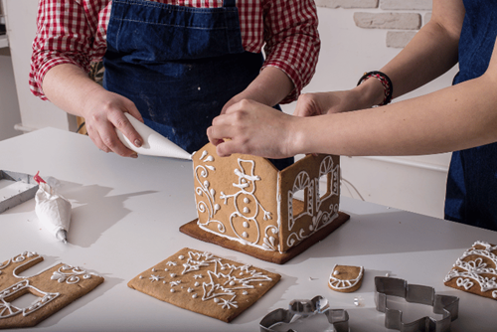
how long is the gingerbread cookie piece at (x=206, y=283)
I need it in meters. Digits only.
0.163
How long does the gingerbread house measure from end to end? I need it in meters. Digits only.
0.194
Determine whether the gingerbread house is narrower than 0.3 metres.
yes
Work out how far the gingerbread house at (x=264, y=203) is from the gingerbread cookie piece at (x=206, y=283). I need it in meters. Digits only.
0.128
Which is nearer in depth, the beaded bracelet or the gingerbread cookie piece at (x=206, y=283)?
gingerbread cookie piece
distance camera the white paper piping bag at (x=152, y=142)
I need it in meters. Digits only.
0.928
